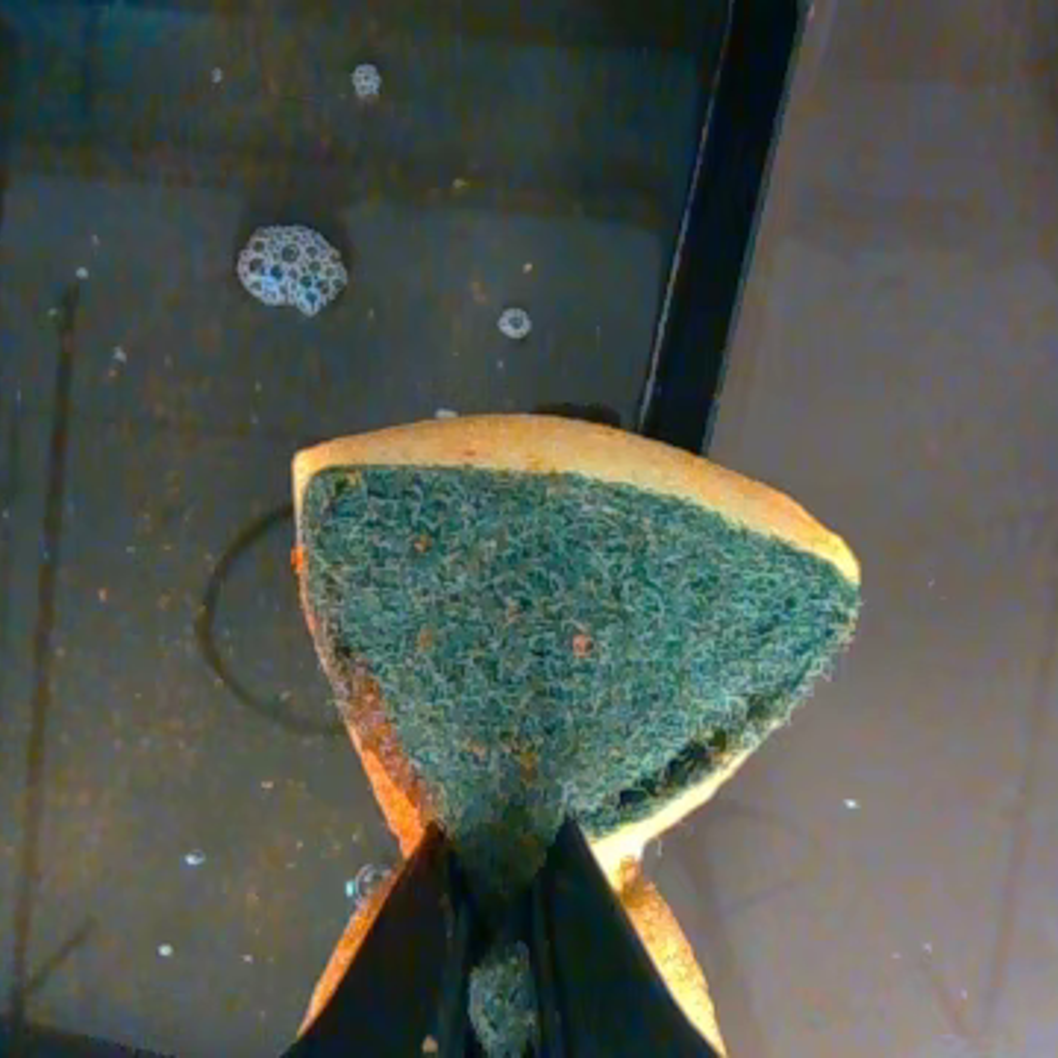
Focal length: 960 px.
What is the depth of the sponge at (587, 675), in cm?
9.1
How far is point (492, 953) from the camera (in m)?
0.081
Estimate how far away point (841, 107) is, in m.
0.175
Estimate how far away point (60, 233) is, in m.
0.184
